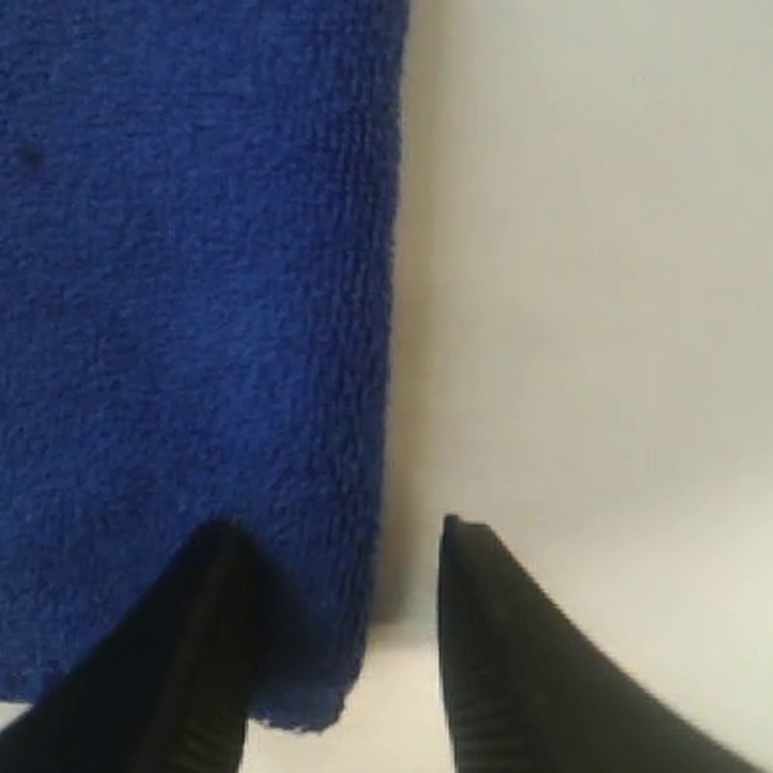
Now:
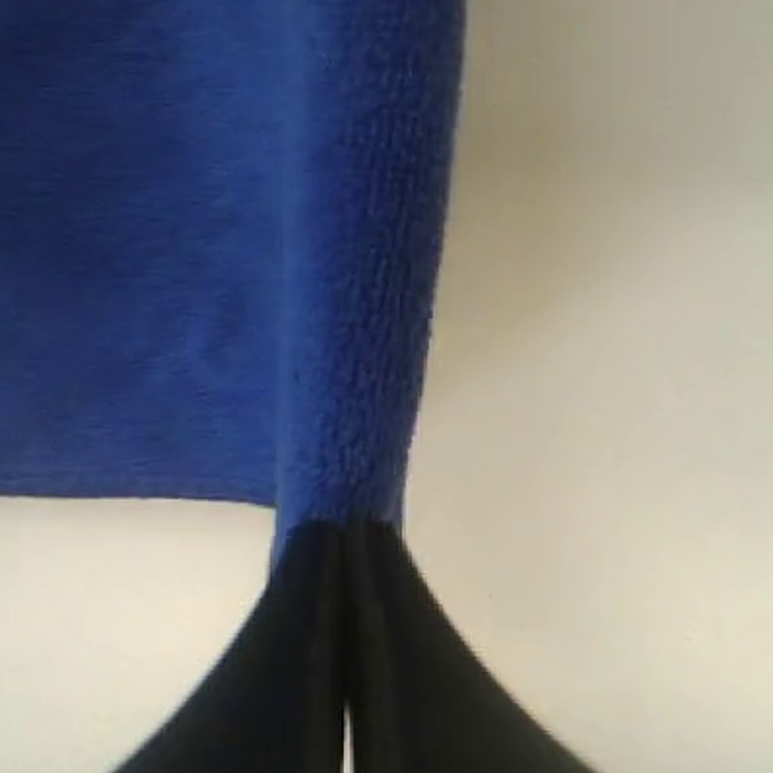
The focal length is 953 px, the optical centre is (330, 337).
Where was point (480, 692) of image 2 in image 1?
on the gripper
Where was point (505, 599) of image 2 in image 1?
out of view
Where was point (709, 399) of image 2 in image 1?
out of view
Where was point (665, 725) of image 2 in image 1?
out of view
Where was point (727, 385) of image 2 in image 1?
out of view
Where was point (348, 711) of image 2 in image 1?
on the gripper
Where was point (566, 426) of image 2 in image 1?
out of view
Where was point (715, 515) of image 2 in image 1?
out of view
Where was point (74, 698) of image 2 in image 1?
out of view
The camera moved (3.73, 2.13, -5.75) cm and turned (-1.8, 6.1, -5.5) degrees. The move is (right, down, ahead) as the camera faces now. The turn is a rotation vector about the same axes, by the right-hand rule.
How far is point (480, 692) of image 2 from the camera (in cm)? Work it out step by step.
Match in image 1: it moves with the camera, so can't triangulate
Depth by eye ≈ 8.0 cm
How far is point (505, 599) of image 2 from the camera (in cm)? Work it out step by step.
Match in image 1: out of view, so can't triangulate
Depth by eye ≈ 20.5 cm
